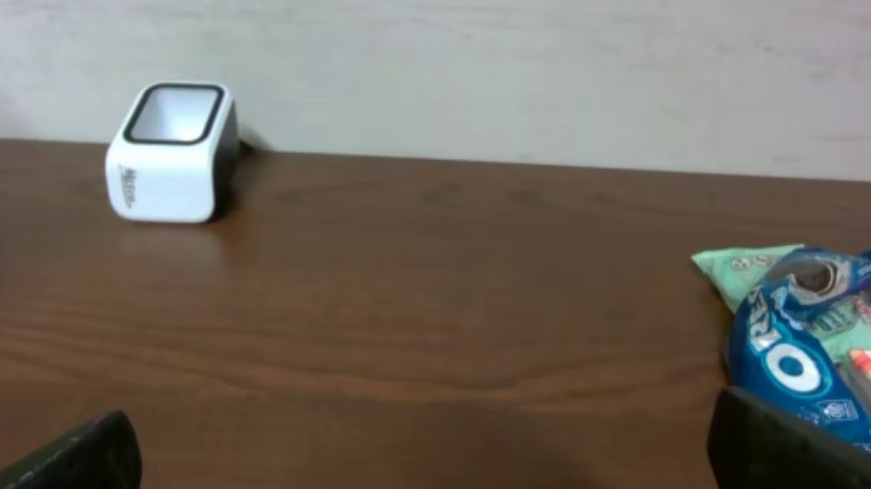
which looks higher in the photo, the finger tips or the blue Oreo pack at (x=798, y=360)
the blue Oreo pack at (x=798, y=360)

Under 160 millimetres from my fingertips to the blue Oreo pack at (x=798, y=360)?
no

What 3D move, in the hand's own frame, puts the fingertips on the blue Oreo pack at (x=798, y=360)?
210 millimetres right; 113 millimetres down; 181 millimetres forward

